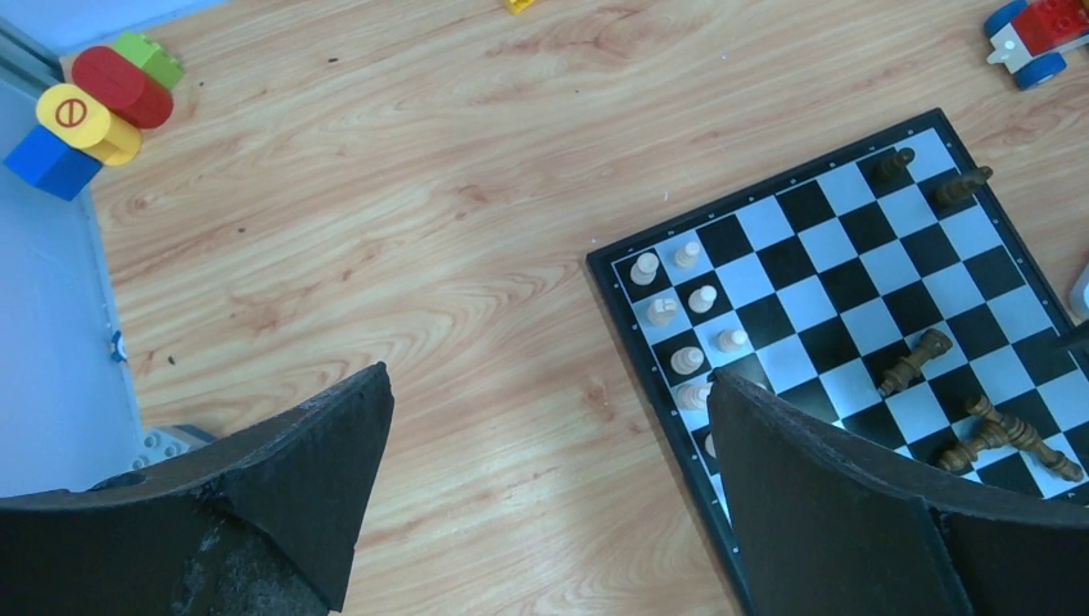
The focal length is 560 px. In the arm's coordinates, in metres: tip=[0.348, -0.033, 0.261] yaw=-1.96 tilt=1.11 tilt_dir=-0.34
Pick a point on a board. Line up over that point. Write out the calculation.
Board: at (845, 266)
Where the gripper would land: (578, 414)
Error right in the image ≈ 0.186 m
Error up in the image ≈ 0.103 m
Image right, in the arm's axes = (cos(yaw), sin(yaw)) = (cos(-1.96), sin(-1.96)) = (-0.379, -0.925)
Image up, in the arm's axes = (-sin(yaw), cos(yaw)) = (0.925, -0.379)
Move = error right × image right + error up × image up = 0.186 × (-0.379, -0.925) + 0.103 × (0.925, -0.379) = (0.025, -0.211) m
Target = tip + move = (0.348, -0.033) + (0.025, -0.211) = (0.373, -0.244) m
Length of the move = √(0.025² + (-0.211)²) = 0.212 m
Lined up already (within 0.02 m)? 0.212 ≥ 0.02, so no
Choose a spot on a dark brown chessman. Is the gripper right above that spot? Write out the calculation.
Dark brown chessman: at (935, 343)
Where the gripper would land: (578, 414)
Error right in the image ≈ 0.232 m
Error up in the image ≈ 0.046 m
Image right, in the arm's axes = (cos(yaw), sin(yaw)) = (cos(-1.96), sin(-1.96)) = (-0.379, -0.925)
Image up, in the arm's axes = (-sin(yaw), cos(yaw)) = (0.925, -0.379)
Move = error right × image right + error up × image up = 0.232 × (-0.379, -0.925) + 0.046 × (0.925, -0.379) = (-0.045, -0.232) m
Target = tip + move = (0.348, -0.033) + (-0.045, -0.232) = (0.303, -0.265) m
Length of the move = √((-0.045)² + (-0.232)²) = 0.236 m
Lined up (within 0.02 m)? 0.236 ≥ 0.02, so no
